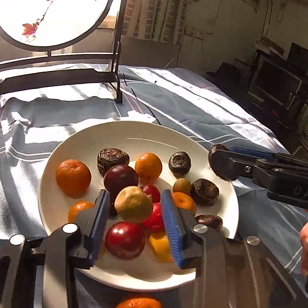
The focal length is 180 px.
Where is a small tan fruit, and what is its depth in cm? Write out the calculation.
Location: (133, 204)
Opposite edges: (120, 217), (145, 193)
Size in pixels = √((145 - 120)² + (217 - 193)²) = 35 px
Physical size ≈ 2.5 cm
Depth = focal length × physical size / size in pixels = 180 × 2.5 / 35 = 12.9 cm
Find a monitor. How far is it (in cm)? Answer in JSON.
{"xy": [277, 82], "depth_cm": 108.2}
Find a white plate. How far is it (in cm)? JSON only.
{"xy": [136, 141], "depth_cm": 29.8}
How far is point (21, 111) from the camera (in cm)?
32.9
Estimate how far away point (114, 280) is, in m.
0.125
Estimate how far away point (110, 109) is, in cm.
40.9
